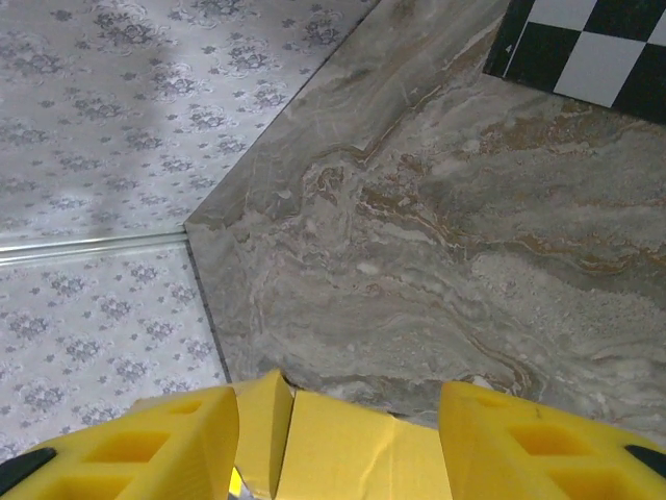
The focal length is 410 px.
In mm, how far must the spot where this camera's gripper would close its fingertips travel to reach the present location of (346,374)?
475

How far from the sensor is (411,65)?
0.41m

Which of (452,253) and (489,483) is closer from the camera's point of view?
(489,483)

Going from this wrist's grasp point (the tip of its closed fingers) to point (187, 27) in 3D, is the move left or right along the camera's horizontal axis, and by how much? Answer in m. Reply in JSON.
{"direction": "left", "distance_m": 0.141}

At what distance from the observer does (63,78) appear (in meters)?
0.39

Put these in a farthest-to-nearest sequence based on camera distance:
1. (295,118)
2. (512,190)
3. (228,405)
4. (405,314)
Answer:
(295,118) → (405,314) → (512,190) → (228,405)

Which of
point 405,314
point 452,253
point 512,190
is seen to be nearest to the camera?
point 512,190

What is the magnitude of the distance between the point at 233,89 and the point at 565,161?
1.224 feet

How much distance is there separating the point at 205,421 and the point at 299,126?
51.7 cm

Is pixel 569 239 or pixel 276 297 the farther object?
pixel 276 297

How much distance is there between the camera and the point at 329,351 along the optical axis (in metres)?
0.57

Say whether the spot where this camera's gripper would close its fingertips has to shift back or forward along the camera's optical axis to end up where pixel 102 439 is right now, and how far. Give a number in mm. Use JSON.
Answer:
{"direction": "back", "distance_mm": 24}

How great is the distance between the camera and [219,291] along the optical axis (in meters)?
0.77

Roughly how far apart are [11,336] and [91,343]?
0.361 feet

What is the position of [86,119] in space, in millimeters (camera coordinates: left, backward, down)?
(278, -453, -148)

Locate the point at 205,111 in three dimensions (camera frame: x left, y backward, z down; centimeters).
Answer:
(16.4, -51.5, -17.6)

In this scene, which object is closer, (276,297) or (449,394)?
(449,394)

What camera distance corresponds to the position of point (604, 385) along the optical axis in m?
0.33

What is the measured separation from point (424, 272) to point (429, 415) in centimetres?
16.5

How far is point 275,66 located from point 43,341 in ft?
1.88

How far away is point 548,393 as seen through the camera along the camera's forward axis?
36.0 cm

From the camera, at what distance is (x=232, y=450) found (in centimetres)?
9.0

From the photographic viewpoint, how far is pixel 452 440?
8.5 cm

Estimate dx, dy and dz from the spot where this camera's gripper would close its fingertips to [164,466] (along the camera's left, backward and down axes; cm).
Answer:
(2.6, 3.3, -0.3)

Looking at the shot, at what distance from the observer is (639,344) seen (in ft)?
1.01

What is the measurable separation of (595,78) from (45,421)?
2.643ft

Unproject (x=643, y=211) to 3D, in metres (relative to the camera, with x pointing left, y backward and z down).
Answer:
(-0.226, -0.294, -0.028)
